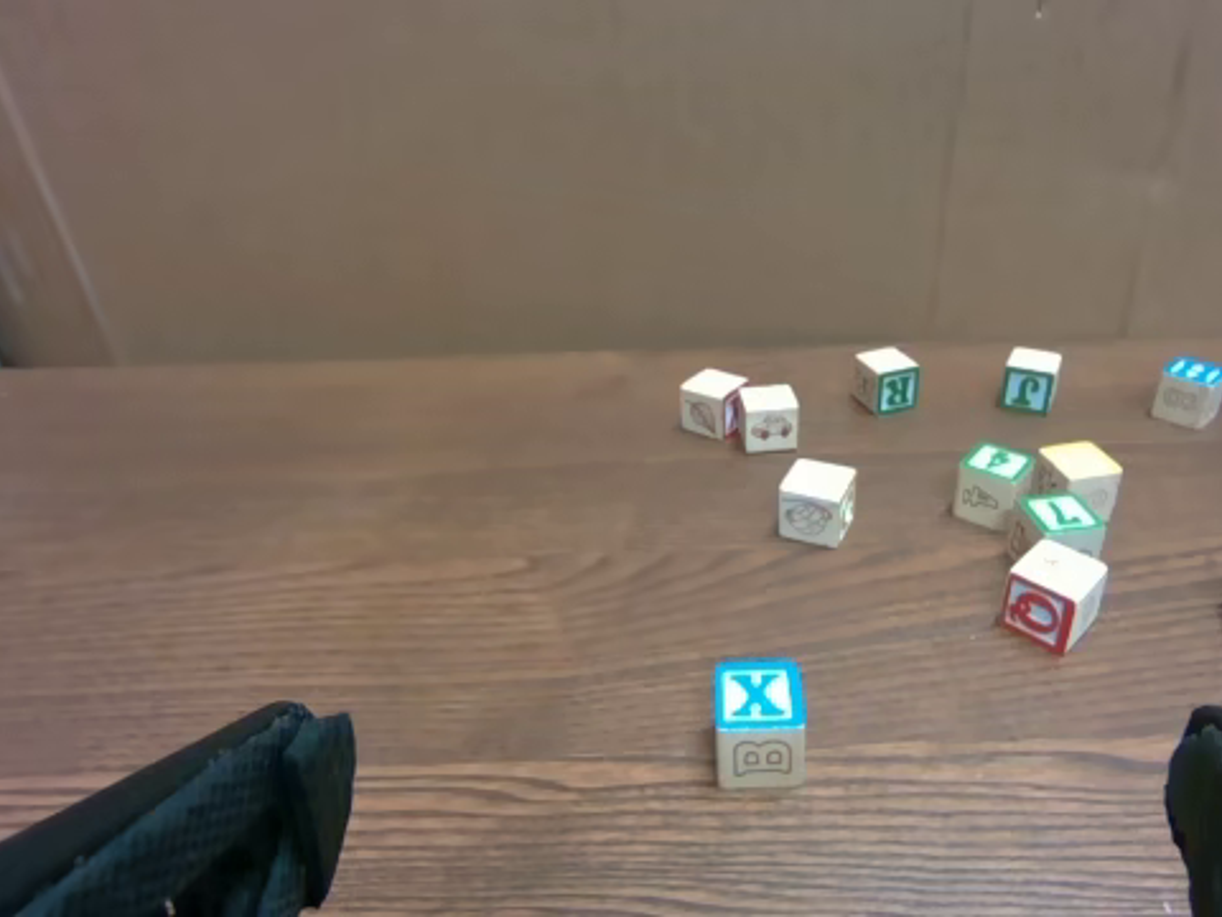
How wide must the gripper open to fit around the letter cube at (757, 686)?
~2.9 cm.
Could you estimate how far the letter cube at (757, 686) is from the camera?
~28.0 cm.
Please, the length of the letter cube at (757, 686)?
~4.2 cm.
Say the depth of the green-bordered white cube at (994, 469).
~39.8 cm.
